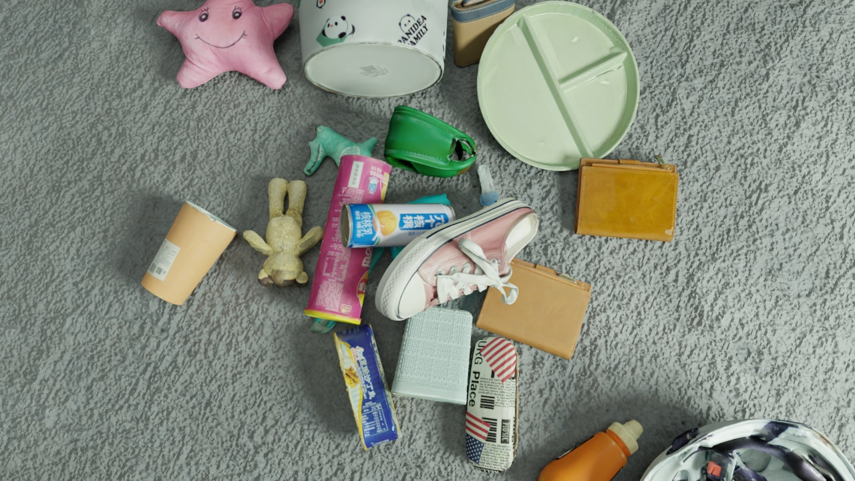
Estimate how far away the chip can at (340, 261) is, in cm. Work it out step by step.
Opposite edges: (367, 156), (331, 323)
Physical span parallel to the image plane ≈ 22.0 cm
Apparent span = sqrt((367 - 331)^2 + (323 - 156)^2) = 171 px
Focal length ≈ 610 px
Distance from the camera = focal length * physical span / apparent span = 610 * 22.0 / 171 = 78.5 cm
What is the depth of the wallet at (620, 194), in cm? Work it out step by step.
Opposite edges: (576, 199), (677, 199)
Physical span parallel to the image plane ≈ 13.6 cm
Apparent span = 677 - 576 = 101 px
Distance from the camera = focal length * physical span / apparent span = 610 * 13.6 / 101 = 82.1 cm
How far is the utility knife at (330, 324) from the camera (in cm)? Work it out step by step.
Opposite edges: (384, 248), (313, 332)
Physical span parallel to the image plane ≈ 14.8 cm
Apparent span = sqrt((384 - 313)^2 + (332 - 248)^2) = 110 px
Distance from the camera = focal length * physical span / apparent span = 610 * 14.8 / 110 = 82.1 cm
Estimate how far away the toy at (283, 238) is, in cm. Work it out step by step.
Opposite edges: (281, 178), (281, 286)
Physical span parallel to the image plane ≈ 14.5 cm
Apparent span = 286 - 178 = 108 px
Distance from the camera = focal length * physical span / apparent span = 610 * 14.5 / 108 = 81.9 cm
